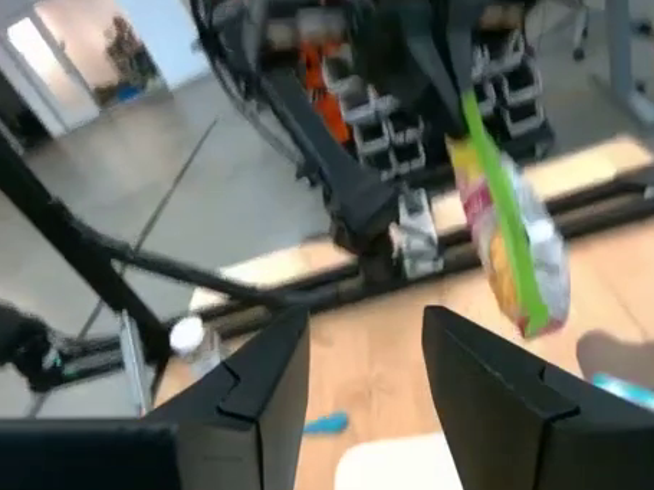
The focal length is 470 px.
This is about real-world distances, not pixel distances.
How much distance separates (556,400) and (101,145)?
18.862ft

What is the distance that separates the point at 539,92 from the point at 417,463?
207.6 cm

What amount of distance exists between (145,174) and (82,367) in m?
3.733

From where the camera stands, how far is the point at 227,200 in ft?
10.526

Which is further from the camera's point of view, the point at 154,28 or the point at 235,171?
the point at 154,28

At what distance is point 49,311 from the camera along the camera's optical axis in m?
2.999

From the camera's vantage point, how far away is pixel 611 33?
2.171m

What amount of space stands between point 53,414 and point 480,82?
244.8 cm

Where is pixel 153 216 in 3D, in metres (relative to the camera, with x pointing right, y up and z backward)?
(-1.302, 0.214, -3.438)

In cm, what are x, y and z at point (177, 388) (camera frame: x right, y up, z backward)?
(-21.3, -20.5, -65.4)

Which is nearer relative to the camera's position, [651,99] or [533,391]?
[533,391]

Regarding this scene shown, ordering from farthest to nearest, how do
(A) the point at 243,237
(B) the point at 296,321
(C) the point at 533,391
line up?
(A) the point at 243,237
(B) the point at 296,321
(C) the point at 533,391

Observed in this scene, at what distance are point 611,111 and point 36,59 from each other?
5.373 m

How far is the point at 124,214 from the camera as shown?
360.9 cm

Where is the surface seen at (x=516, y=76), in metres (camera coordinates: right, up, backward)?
(0.832, 0.738, -2.037)

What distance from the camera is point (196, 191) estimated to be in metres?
3.564

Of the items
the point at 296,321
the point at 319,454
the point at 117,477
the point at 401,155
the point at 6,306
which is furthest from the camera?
the point at 401,155

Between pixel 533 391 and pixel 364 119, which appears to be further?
pixel 364 119

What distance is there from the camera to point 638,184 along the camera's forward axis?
57.0cm

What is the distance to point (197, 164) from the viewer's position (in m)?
4.063

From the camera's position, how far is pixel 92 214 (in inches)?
153.51

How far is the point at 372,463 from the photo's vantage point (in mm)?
381

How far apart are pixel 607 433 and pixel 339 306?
605 mm
